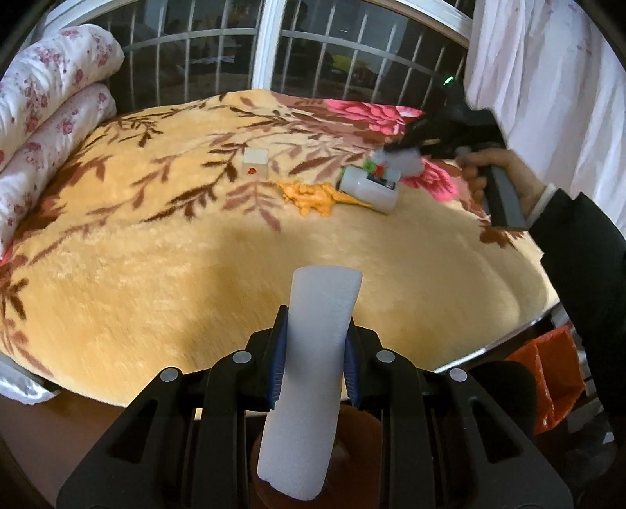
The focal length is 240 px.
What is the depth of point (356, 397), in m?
0.07
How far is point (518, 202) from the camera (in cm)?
17.9
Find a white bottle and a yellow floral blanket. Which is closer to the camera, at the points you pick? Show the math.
White bottle: pixel (364, 186), depth ≈ 30.0 cm
Yellow floral blanket: pixel (153, 253), depth ≈ 18.5 cm
Comparison: 18.5 < 30.0
Closer: yellow floral blanket
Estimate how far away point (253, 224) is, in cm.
24.3
